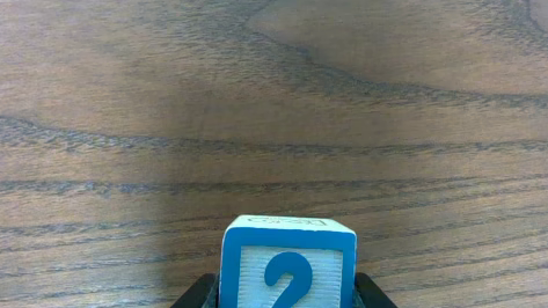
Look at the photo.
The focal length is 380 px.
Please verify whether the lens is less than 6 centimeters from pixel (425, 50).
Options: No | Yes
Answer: No
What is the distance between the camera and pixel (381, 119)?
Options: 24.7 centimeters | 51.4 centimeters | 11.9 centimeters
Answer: 11.9 centimeters
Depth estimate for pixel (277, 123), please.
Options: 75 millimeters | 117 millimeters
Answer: 117 millimeters
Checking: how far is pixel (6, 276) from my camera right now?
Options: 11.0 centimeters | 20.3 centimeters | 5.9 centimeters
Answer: 11.0 centimeters
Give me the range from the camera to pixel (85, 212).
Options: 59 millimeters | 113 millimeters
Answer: 113 millimeters
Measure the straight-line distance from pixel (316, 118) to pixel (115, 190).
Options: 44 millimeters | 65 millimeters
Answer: 65 millimeters
